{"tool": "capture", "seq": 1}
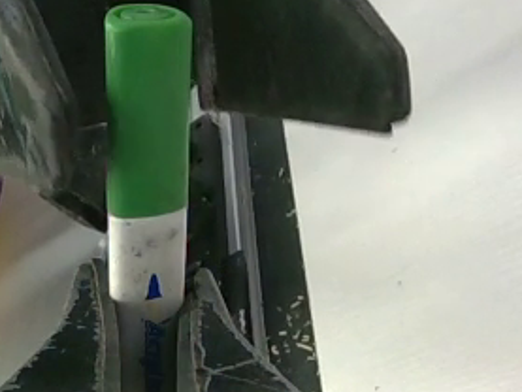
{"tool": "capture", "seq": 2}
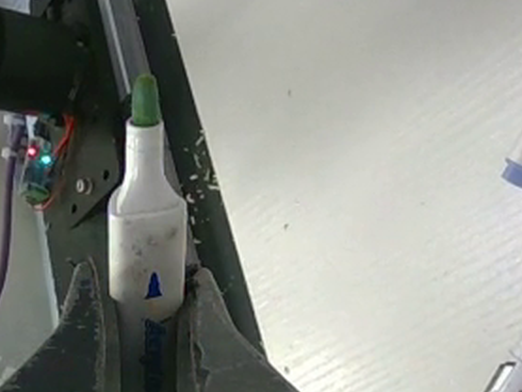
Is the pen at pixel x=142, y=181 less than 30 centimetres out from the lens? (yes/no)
yes
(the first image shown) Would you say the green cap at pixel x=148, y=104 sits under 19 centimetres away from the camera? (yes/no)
yes
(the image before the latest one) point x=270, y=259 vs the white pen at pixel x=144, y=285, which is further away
point x=270, y=259
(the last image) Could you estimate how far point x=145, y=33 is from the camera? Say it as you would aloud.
forty-four centimetres
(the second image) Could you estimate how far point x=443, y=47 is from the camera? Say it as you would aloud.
twenty-seven centimetres
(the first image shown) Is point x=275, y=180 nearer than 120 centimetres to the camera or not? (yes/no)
yes
